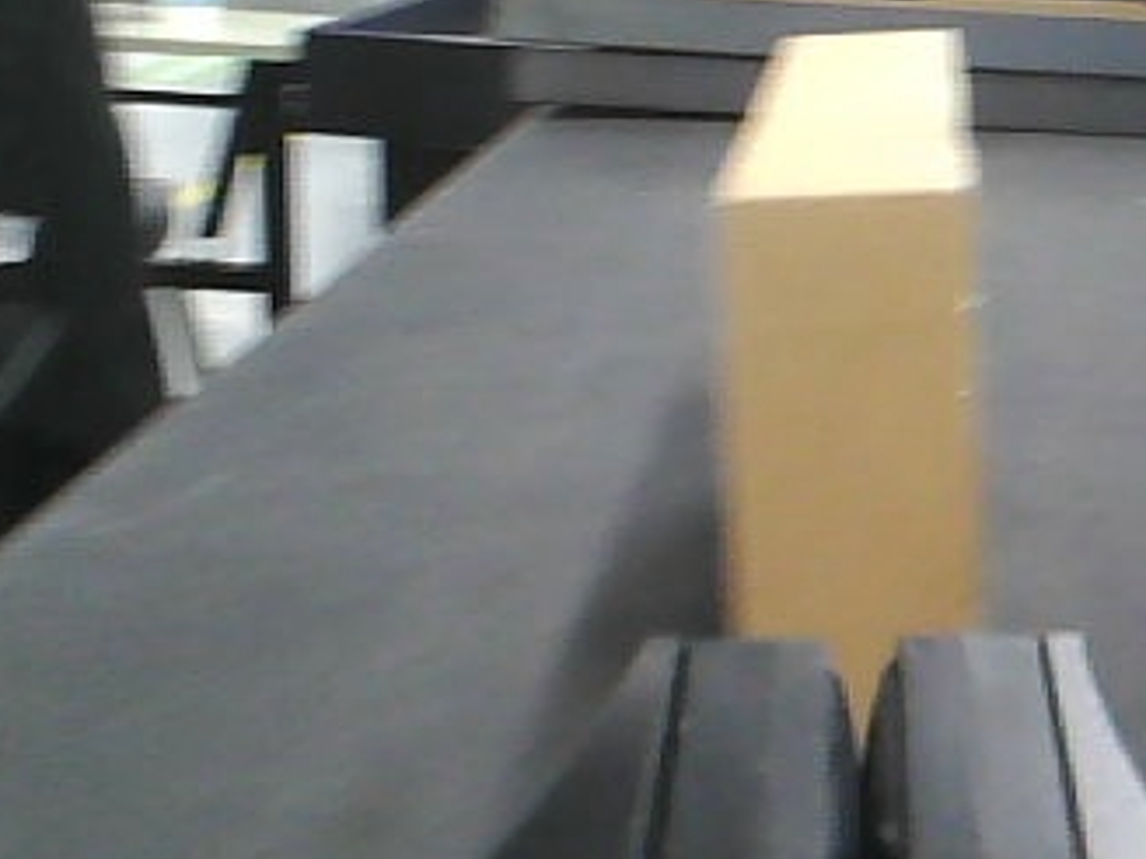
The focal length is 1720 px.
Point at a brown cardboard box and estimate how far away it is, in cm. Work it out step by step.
Position in the image: (850, 176)
Edges: (720, 377), (971, 374)
Size in pixels = √((971 - 720)² + (377 - 374)²) = 251 px
Physical size ≈ 5.4 cm
Depth = focal length × physical size / size in pixels = 1720 × 5.4 / 251 = 37.0 cm
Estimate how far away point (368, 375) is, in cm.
68.4
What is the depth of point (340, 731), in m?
0.439
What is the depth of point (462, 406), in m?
0.657
